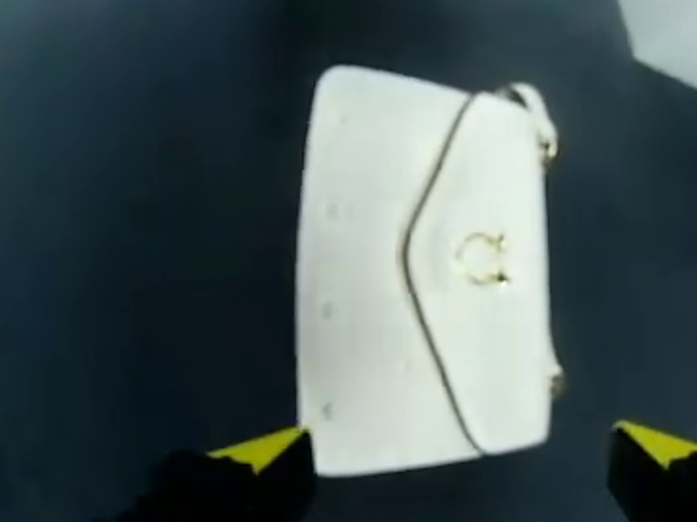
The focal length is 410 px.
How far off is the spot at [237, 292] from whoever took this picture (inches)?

about 9.4 inches

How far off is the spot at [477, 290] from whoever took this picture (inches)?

about 7.3 inches

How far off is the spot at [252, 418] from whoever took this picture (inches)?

about 8.9 inches

